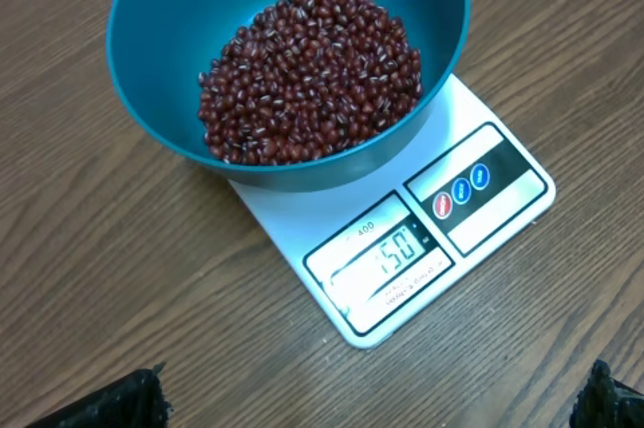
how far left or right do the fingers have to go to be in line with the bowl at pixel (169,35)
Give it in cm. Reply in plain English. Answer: Probably 11.2 centimetres left.
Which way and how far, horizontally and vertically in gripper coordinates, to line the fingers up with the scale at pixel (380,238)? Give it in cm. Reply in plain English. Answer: It's 0.2 centimetres right and 3.5 centimetres down in the gripper's frame.
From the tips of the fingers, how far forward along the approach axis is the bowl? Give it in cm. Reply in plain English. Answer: 18.6 centimetres from the fingertips.
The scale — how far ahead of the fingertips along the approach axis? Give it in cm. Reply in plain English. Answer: Approximately 15.2 centimetres.
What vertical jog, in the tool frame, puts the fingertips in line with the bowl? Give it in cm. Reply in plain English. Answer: The bowl is 7.0 centimetres up.
